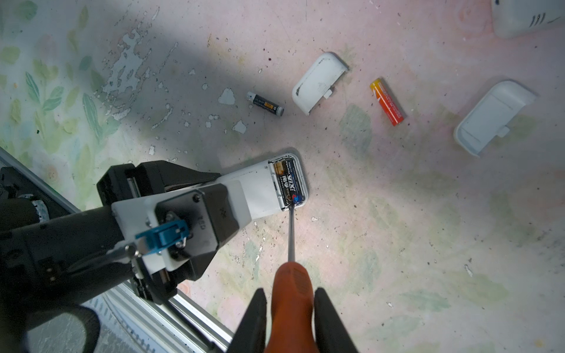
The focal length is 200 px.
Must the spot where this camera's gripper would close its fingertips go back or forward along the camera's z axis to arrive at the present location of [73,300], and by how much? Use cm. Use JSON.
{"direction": "forward", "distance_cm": 2.7}

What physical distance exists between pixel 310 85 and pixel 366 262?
0.589 feet

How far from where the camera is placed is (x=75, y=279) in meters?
0.12

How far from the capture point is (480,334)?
7.56 inches

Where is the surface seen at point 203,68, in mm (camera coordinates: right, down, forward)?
(-98, -128, 233)

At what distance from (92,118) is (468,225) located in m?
0.47

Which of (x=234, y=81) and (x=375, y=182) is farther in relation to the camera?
(x=234, y=81)

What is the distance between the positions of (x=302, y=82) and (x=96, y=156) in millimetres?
315

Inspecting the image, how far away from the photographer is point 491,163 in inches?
6.90

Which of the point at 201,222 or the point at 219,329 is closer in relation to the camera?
the point at 201,222

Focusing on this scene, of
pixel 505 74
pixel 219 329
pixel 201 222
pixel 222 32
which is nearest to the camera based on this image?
pixel 201 222

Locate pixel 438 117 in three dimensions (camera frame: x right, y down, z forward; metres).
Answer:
(0.137, -0.058, 0.181)

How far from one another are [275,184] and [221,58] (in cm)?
14.9

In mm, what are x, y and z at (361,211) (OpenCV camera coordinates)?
(77, 25, 207)

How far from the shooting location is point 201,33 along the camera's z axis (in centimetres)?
22.9

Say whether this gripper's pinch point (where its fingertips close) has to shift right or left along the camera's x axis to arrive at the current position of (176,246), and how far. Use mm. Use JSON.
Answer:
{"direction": "left", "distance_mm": 58}

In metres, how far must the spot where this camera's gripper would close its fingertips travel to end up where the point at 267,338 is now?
0.15

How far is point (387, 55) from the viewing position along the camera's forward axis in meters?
0.19

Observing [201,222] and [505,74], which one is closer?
[201,222]

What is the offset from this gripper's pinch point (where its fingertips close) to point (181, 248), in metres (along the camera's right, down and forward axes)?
(-0.055, -0.019, 0.011)

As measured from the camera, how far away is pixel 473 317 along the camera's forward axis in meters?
0.19

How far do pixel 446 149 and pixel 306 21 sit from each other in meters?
0.18

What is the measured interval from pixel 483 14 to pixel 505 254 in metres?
0.20

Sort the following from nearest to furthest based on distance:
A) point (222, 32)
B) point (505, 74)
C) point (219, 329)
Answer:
1. point (505, 74)
2. point (222, 32)
3. point (219, 329)

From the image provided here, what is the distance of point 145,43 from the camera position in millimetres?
249

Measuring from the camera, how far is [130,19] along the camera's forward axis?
9.87 inches

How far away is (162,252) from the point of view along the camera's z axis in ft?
0.35
